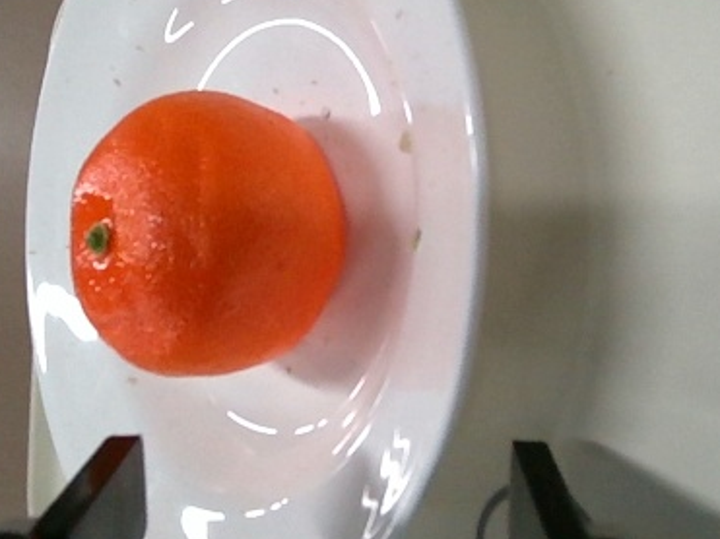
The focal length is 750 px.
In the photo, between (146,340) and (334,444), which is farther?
(334,444)

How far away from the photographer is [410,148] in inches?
7.21

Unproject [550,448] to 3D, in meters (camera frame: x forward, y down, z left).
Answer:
(0.161, 0.037, -0.040)

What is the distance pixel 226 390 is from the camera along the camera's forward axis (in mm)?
235

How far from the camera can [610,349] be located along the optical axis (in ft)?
0.49

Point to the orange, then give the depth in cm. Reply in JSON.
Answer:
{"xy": [204, 235], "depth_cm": 16.1}

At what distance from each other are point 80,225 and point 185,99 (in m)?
0.04

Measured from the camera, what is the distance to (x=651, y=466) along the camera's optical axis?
0.14m

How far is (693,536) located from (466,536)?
2.14 inches

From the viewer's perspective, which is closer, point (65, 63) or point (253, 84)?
point (253, 84)

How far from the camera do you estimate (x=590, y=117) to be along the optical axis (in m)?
0.15

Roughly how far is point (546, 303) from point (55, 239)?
20.2cm

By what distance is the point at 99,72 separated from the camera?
0.28m

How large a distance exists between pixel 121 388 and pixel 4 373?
198 mm

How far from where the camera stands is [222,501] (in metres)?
0.22

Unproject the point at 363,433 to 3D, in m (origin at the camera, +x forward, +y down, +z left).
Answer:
(0.185, 0.039, -0.001)

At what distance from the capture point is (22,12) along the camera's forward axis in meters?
0.40

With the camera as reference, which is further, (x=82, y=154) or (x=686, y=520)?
(x=82, y=154)
